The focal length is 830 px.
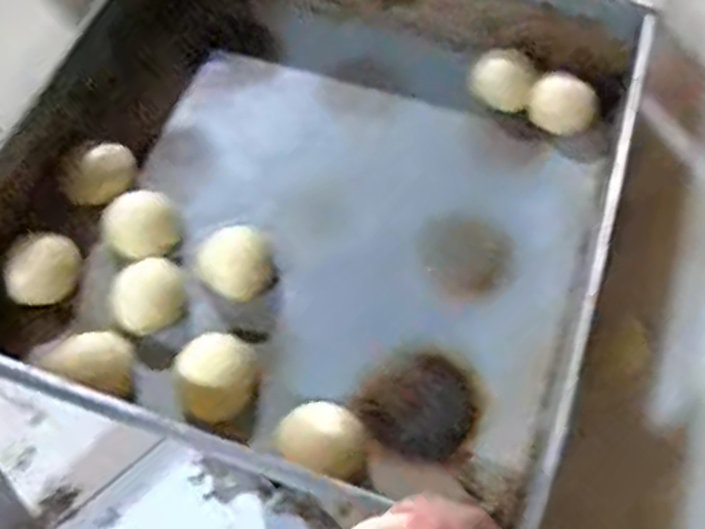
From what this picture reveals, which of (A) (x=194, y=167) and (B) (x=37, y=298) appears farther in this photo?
(A) (x=194, y=167)

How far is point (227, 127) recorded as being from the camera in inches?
26.29

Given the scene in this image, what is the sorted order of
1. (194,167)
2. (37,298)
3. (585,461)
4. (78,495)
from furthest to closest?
(78,495)
(194,167)
(37,298)
(585,461)

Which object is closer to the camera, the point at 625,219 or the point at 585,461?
the point at 585,461

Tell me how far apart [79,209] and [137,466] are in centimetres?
96.0

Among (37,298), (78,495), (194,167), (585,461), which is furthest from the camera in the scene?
(78,495)

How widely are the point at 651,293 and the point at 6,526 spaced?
4.083 ft

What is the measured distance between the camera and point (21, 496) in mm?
1453

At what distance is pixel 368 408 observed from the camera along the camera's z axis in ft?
1.81

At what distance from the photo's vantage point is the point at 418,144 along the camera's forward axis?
25.40 inches

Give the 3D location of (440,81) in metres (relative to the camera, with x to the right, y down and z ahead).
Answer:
(0.078, -0.162, 0.732)

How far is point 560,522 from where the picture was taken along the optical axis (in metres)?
0.52

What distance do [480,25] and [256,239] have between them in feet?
0.92

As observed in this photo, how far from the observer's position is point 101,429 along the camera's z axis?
1.53 m

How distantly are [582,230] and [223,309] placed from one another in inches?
10.46

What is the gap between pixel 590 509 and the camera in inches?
20.50

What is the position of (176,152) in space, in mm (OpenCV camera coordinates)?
(-141, -90, 660)

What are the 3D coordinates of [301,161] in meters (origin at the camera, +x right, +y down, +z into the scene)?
(-0.040, -0.080, 0.646)

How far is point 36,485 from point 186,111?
1042 millimetres

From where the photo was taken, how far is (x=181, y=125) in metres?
0.67

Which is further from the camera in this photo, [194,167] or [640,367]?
[194,167]

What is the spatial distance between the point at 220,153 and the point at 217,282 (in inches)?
4.78

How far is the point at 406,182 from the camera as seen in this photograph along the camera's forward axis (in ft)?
2.08
